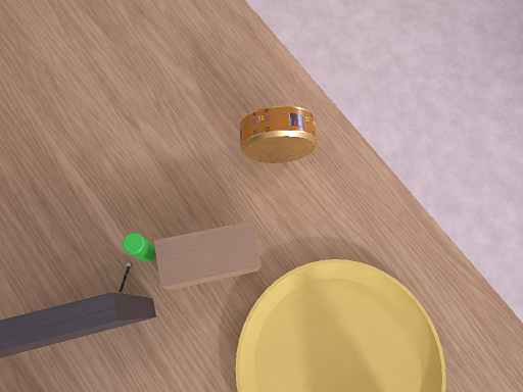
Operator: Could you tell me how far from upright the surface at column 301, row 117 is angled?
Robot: 61 degrees
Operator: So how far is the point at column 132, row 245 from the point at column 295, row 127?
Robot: 7.7 in
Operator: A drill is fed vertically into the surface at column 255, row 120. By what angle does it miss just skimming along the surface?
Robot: 51 degrees
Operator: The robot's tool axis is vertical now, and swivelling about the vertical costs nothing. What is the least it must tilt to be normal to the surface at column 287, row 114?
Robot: 7 degrees
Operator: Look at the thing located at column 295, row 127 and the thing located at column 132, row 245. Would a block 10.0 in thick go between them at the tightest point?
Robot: no
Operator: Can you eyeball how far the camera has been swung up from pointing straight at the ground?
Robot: 16 degrees
